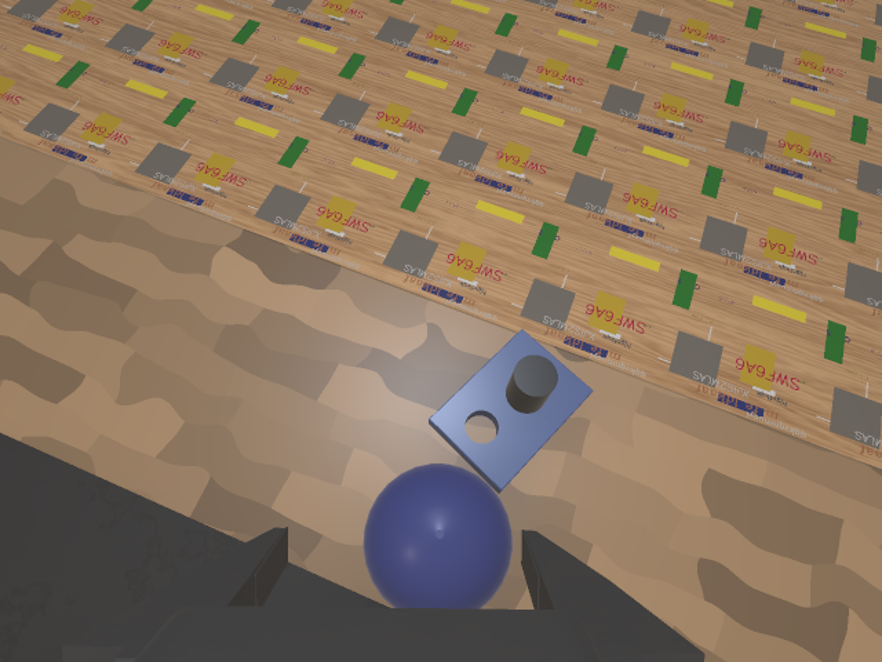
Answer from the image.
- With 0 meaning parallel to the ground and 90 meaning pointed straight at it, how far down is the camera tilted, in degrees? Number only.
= 66
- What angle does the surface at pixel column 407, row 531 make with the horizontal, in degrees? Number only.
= 23
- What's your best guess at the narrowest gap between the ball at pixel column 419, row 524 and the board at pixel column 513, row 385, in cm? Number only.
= 1.1
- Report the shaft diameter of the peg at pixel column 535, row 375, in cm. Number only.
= 1.9
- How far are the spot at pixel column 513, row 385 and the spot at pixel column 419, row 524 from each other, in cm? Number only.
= 7.5
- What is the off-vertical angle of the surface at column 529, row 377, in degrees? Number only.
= 90
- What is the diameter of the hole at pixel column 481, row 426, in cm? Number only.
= 1.5
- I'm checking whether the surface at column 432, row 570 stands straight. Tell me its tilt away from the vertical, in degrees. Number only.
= 67
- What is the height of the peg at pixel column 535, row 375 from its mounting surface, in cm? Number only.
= 2.6
